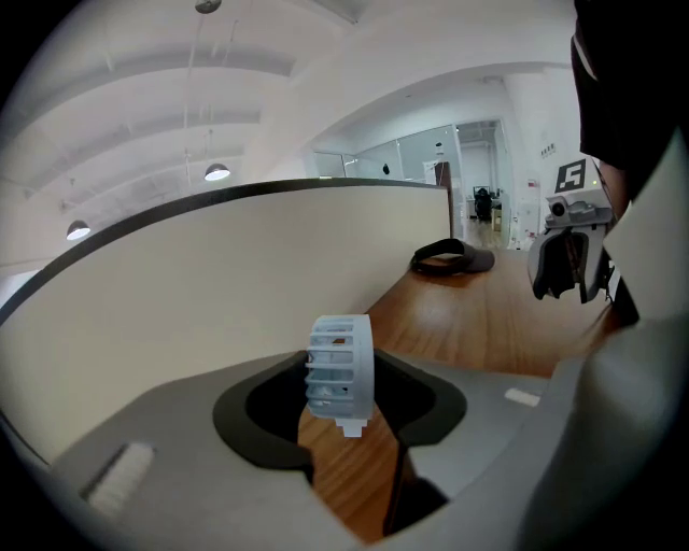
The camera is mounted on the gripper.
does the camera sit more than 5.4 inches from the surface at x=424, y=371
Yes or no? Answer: No.
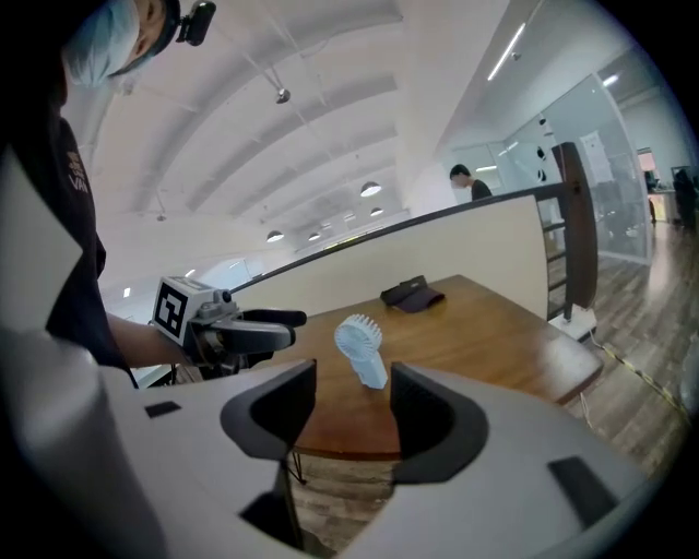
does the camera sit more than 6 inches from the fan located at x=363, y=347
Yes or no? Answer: Yes.
